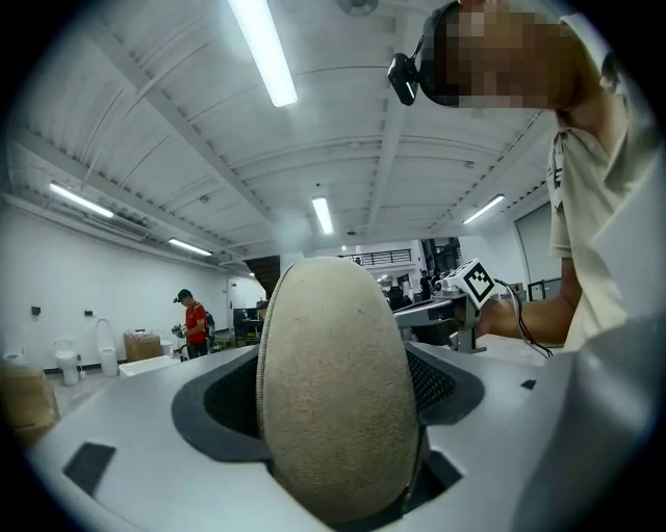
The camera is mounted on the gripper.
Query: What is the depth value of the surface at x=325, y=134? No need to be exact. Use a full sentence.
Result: The z-distance from the camera to the surface at x=325, y=134 is 1.4 meters.
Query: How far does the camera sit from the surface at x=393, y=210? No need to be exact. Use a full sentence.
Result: The camera is separated from the surface at x=393, y=210 by 3.1 meters.
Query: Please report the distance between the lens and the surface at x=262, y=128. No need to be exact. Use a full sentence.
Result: The picture puts the surface at x=262, y=128 at a depth of 1.2 meters.
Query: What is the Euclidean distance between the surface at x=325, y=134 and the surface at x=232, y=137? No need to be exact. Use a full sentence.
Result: Measured point to point, the surface at x=325, y=134 and the surface at x=232, y=137 are 1.0 meters apart.
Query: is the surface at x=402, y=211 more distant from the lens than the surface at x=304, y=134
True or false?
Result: True.
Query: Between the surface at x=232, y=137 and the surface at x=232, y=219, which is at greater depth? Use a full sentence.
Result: Between the surface at x=232, y=137 and the surface at x=232, y=219, the object deeper in the scene is the surface at x=232, y=219.
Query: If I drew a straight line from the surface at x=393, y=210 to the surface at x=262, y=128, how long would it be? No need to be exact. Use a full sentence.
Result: The direct distance between the surface at x=393, y=210 and the surface at x=262, y=128 works out to 2.8 meters.
